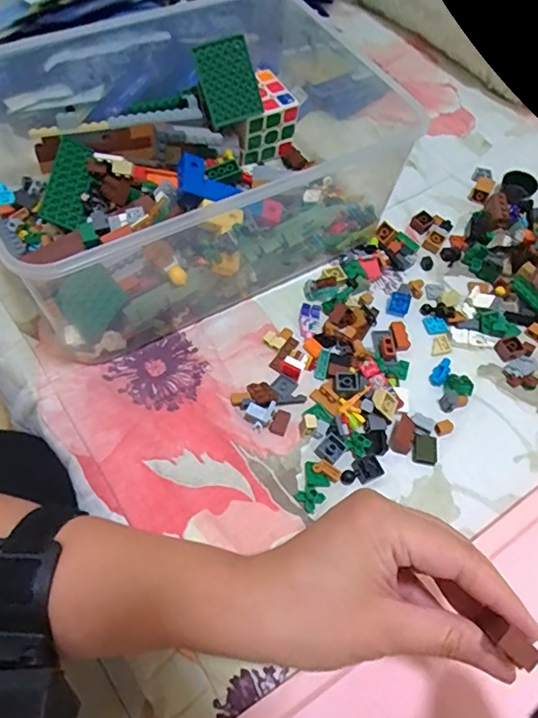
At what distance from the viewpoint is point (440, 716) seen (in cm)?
27.6

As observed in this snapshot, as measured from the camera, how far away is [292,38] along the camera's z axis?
458 millimetres

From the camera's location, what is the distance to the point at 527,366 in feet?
1.282

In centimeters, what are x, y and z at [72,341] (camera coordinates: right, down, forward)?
(-14.7, -1.3, 37.8)

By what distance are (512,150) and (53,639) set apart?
23.11 inches

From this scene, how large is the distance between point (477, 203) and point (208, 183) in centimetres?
28.0

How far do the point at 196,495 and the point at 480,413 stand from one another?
215mm

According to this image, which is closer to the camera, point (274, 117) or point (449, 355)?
point (449, 355)

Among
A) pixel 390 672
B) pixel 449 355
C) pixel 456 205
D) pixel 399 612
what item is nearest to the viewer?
pixel 399 612

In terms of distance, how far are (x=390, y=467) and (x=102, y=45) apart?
43.7cm

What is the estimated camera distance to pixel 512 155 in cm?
53.1

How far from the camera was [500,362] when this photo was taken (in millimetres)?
399

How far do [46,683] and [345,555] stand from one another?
0.453 feet

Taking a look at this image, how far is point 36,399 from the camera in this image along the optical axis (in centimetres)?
36.0

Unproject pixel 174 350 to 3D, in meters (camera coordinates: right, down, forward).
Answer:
(-0.073, -0.007, 0.390)

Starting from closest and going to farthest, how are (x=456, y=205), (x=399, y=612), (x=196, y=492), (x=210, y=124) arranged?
(x=399, y=612), (x=196, y=492), (x=210, y=124), (x=456, y=205)

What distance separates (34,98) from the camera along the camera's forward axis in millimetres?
489

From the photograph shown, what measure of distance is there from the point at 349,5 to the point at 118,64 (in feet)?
1.197

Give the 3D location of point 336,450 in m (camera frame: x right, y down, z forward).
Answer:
(0.046, 0.063, 0.347)

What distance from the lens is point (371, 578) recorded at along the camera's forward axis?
8.51 inches

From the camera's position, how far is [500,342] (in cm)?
40.4

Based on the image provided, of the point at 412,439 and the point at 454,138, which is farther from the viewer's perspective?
the point at 454,138

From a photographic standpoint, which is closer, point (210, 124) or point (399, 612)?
point (399, 612)
